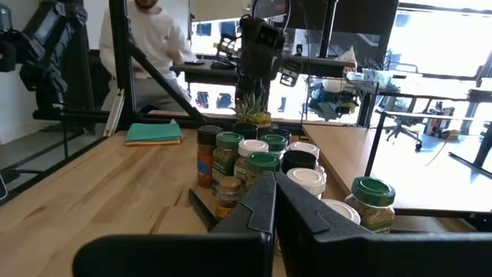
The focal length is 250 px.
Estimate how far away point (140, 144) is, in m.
0.612
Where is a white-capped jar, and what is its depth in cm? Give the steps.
Pixel: (251, 146)
Edge pixels: (234, 175), (258, 140)
Span in pixels = √((258 - 234)² + (175 - 140)²) = 42 px
Actual span ≈ 6.2 cm
Depth = focal length × actual span / span in pixels = 250 × 6.2 / 42 = 36.9 cm
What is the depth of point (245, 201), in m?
0.075
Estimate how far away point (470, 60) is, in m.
3.030
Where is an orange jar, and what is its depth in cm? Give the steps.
Pixel: (209, 131)
Edge pixels: (199, 185), (211, 125)
Span in pixels = √((211 - 199)² + (185 - 125)²) = 61 px
Actual span ≈ 11.1 cm
Depth = focal length × actual span / span in pixels = 250 × 11.1 / 61 = 45.5 cm
